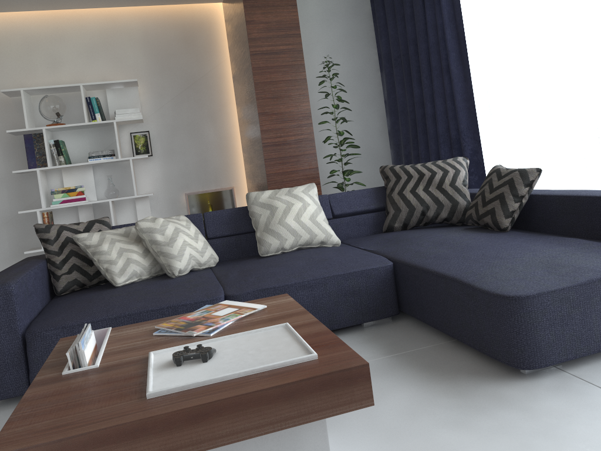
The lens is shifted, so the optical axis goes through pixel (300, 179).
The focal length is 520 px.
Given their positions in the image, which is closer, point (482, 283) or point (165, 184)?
point (482, 283)

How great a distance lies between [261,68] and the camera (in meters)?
4.26

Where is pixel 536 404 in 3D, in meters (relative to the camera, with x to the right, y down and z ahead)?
(0.72, 0.69, 1.58)

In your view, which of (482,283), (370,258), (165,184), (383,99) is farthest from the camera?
(383,99)

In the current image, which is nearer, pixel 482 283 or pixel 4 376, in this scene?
pixel 482 283

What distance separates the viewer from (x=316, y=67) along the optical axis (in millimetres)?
5480

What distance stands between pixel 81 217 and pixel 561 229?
4.13 meters

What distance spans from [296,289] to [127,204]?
3.20 metres

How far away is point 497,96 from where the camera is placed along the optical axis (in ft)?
13.0

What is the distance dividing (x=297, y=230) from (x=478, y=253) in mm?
1082

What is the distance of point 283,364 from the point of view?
4.08 ft

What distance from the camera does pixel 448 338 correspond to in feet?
7.27

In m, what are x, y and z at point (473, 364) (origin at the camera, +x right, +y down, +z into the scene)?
(0.64, 0.69, 1.92)

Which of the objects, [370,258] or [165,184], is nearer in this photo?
[370,258]

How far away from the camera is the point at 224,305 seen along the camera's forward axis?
73.0 inches

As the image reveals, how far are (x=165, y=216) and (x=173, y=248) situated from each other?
8.21 feet

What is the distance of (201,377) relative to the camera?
124 cm

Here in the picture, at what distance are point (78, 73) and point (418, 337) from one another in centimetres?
415

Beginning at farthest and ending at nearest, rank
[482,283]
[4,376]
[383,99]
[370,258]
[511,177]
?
[383,99] → [511,177] → [370,258] → [4,376] → [482,283]

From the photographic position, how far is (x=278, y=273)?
2.51 meters

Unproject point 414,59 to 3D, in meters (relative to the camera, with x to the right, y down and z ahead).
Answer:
(1.07, -1.13, 4.89)

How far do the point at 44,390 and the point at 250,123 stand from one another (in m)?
3.47

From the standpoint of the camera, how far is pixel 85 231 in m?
2.87
